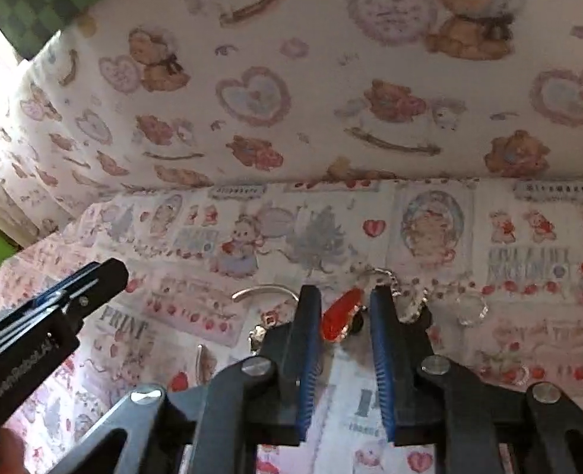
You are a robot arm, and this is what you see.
- the spot at (514, 163) depth value: 13.4 cm.
- the spot at (132, 199) z-depth: 27.9 cm.
- the spot at (460, 5) depth (from camera): 8.3 cm.
- the spot at (339, 261) depth (from camera): 16.4 cm.
